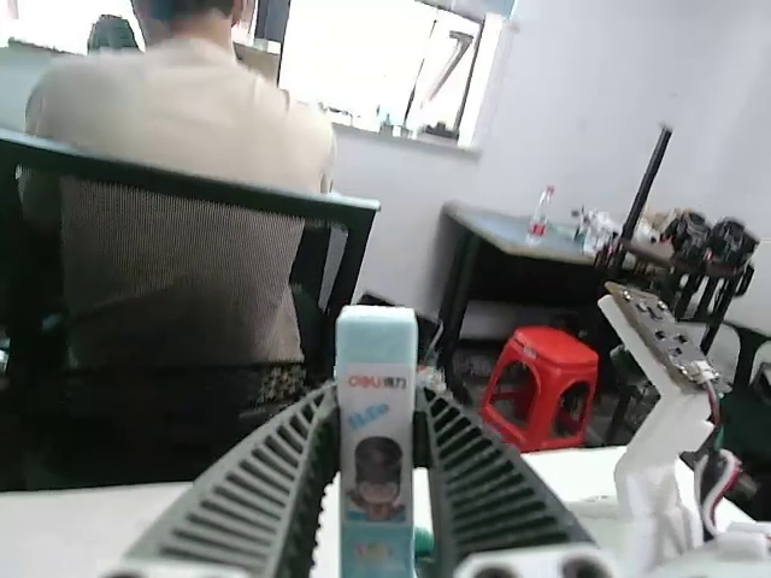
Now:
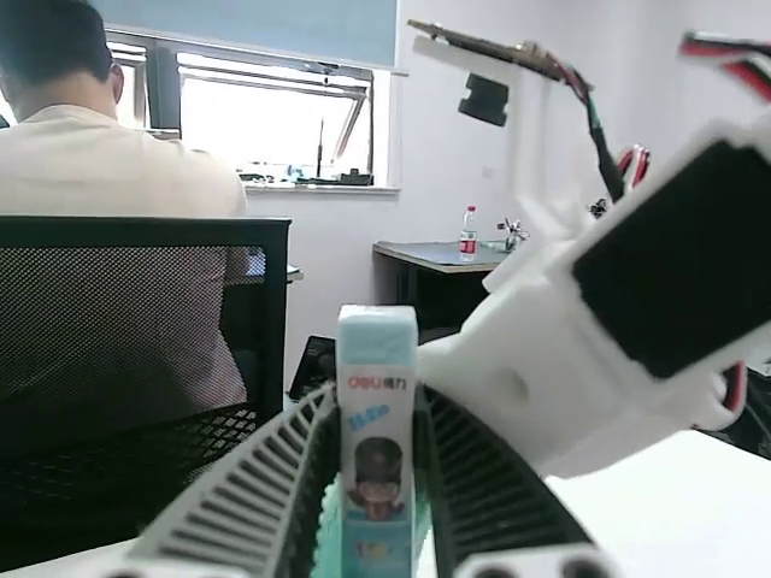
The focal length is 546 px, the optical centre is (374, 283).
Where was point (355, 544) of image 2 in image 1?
moved
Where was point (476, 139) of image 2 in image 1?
[575, 115]
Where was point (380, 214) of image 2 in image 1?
[457, 175]
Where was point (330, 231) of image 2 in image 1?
[404, 182]
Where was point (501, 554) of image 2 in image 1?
on the gripper
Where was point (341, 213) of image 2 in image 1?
[419, 166]
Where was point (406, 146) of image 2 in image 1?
[500, 109]
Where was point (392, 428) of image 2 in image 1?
moved
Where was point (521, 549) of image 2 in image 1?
on the gripper
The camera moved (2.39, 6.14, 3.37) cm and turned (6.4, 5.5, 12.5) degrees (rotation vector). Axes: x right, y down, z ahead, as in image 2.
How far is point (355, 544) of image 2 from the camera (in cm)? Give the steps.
In image 1: it moved, so can't triangulate
Estimated depth ~ 12.9 cm
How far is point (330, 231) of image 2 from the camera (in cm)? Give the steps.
In image 1: (404, 182)
Lens distortion: small
Corrected for the turn = (404, 182) rotated by (-6.4, -5.5, -12.5) degrees = (336, 245)
Shift in y = 245 - 231 = 14 px
Pixels from centre = 245 - 283 = -38 px
Depth = (focal length * move down - pixels from centre * move ahead) / shift = (546 * 6.14 - (-38) * 3.37) / 14 = (3352.44 - (-128.06)) / 14 = 3480.5 / 14 = 248.6 cm
